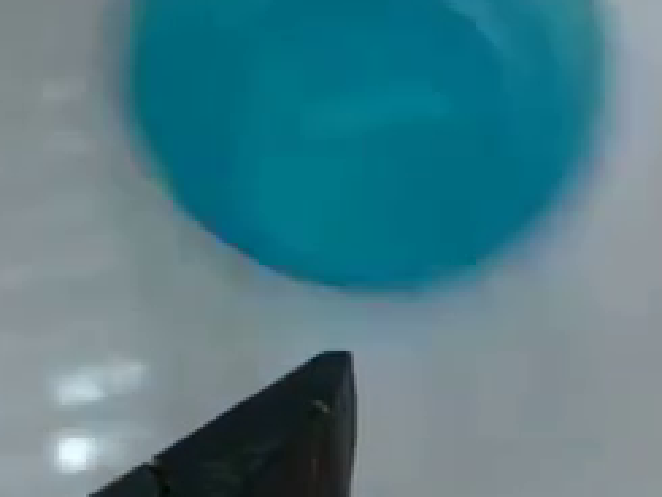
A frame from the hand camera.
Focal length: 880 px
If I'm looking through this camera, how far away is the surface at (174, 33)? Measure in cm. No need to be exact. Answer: Approximately 22 centimeters.
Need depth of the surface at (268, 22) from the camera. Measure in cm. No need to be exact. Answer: Approximately 24 centimeters.
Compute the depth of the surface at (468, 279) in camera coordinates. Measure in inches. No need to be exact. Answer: Approximately 10 inches.
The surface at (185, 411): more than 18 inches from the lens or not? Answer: No.
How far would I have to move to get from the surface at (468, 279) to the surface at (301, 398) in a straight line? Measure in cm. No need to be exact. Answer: Approximately 16 centimeters.
